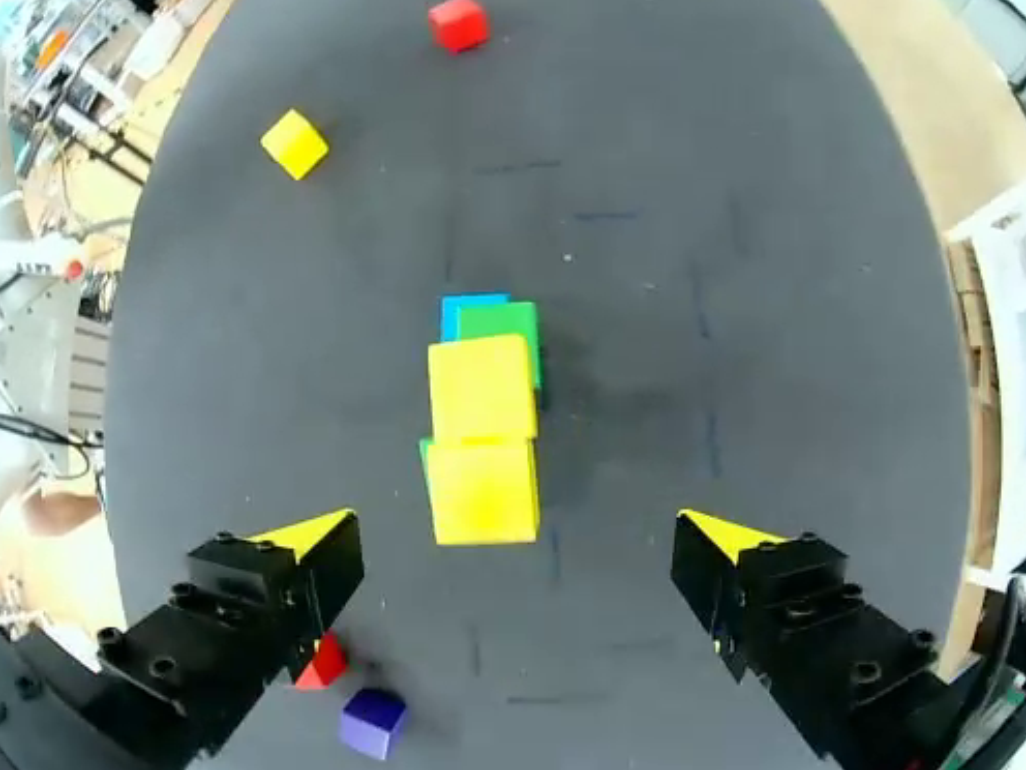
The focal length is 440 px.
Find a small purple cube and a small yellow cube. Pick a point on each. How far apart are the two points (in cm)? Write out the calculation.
Small purple cube: pixel (375, 715), depth ≈ 17.4 cm
Small yellow cube: pixel (480, 379), depth ≈ 12.9 cm
Offset in the image plane ≈ 20.5 cm
Depth offset = 17.4 - 12.9 = 4.5 cm
Distance = √(offset in the image plane² + depth offset²) = √(20.5² + 4.5²) = 21.0 cm
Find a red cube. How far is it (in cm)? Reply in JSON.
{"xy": [458, 21], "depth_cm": 23.2}
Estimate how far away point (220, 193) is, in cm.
26.0
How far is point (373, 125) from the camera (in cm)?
25.2
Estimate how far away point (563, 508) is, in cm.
20.6
